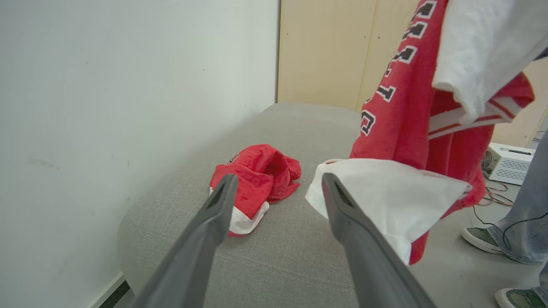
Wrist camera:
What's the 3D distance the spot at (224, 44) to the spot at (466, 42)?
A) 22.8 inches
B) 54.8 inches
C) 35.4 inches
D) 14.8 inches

C

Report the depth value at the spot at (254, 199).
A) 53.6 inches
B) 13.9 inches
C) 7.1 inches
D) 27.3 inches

B

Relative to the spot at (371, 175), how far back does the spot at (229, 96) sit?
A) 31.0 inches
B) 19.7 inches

A

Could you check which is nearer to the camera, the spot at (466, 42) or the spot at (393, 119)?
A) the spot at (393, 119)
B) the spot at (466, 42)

B

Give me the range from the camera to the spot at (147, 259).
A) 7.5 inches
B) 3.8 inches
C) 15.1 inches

C

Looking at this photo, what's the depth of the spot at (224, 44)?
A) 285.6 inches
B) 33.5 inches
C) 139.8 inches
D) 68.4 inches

B

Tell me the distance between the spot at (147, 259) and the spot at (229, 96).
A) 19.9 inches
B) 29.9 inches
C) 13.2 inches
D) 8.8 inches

B

